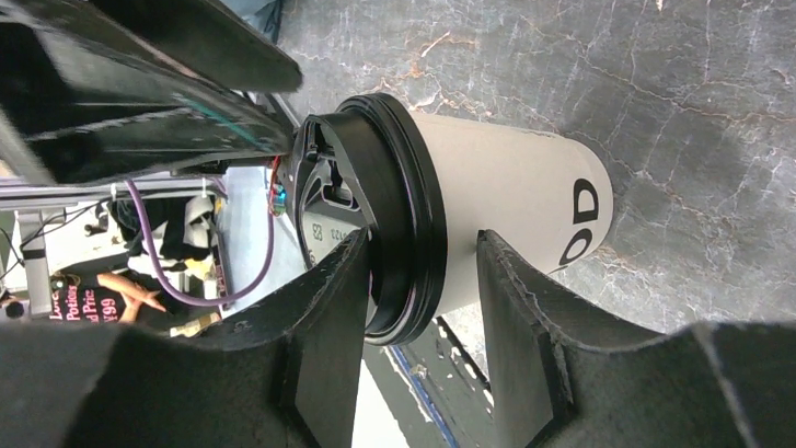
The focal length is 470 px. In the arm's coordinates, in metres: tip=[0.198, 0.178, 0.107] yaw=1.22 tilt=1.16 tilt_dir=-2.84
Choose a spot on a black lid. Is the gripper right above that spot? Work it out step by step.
Black lid: pixel (361, 179)
Where the gripper would land: (573, 220)
Error right in the picture ≈ -0.004 m
Error up in the picture ≈ 0.020 m
Picture right, in the arm's axes = (cos(yaw), sin(yaw)) = (cos(1.22), sin(1.22)) = (0.344, 0.939)
Picture up, in the arm's axes = (-sin(yaw), cos(yaw)) = (-0.939, 0.344)
Move = error right × picture right + error up × picture up = -0.004 × (0.344, 0.939) + 0.020 × (-0.939, 0.344) = (-0.020, 0.003) m
New position = tip + move = (0.198, 0.178) + (-0.020, 0.003) = (0.178, 0.181) m
Length of the move = √((-0.020)² + 0.003²) = 0.02022 m
Lined up (within 0.02 m)? 0.02022 ≥ 0.02, so no
